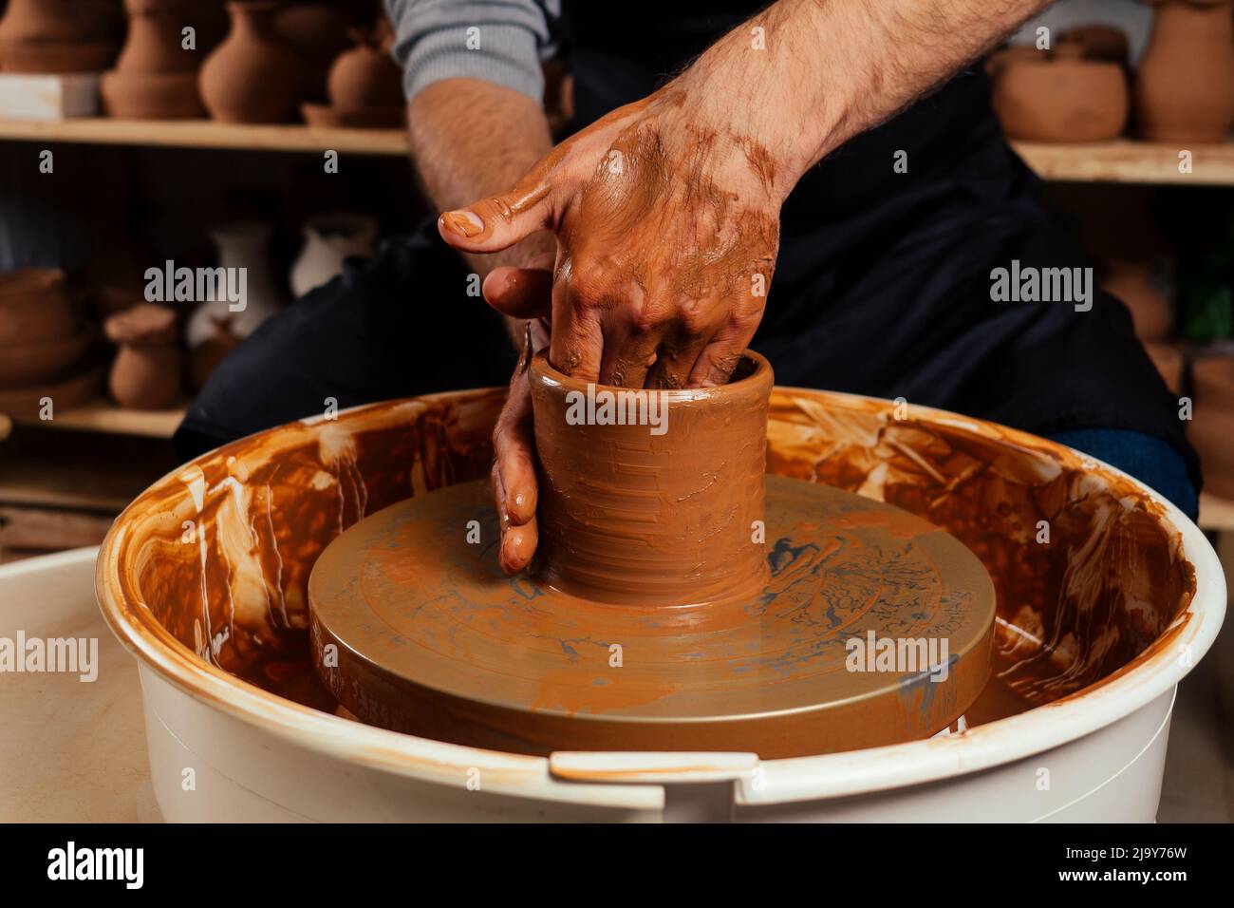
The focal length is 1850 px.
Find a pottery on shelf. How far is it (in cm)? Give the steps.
Location: (1059, 97)
Opposite edges: (992, 86), (1128, 105)
Size in the image = sqrt((1128 - 992)^2 + (105 - 86)^2) = 137 px
Real size: about 11.7 cm
Distance from the camera = focal length * real size / size in the image = 1850 * 11.7 / 137 = 158.0 cm
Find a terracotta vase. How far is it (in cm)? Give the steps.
Location: (650, 488)
Opposite edges: (539, 483), (764, 493)
Size in the image = sqrt((764 - 539)^2 + (493 - 483)^2) = 225 px
Real size: about 10.4 cm
Distance from the camera = focal length * real size / size in the image = 1850 * 10.4 / 225 = 85.5 cm
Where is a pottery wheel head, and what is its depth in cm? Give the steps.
Location: (654, 670)
Opposite edges: (313, 635), (990, 640)
Size in the image = sqrt((990 - 313)^2 + (640 - 635)^2) = 677 px
Real size: about 30.5 cm
Distance from the camera = focal length * real size / size in the image = 1850 * 30.5 / 677 = 83.3 cm
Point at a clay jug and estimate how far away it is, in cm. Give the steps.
Location: (144, 357)
Opposite edges: (142, 303), (147, 409)
Size in the image = sqrt((147 - 142)^2 + (409 - 303)^2) = 106 px
Real size: about 10.5 cm
Distance from the camera = focal length * real size / size in the image = 1850 * 10.5 / 106 = 183.3 cm
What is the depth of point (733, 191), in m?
0.859
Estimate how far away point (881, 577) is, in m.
0.891
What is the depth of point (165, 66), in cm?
180.7
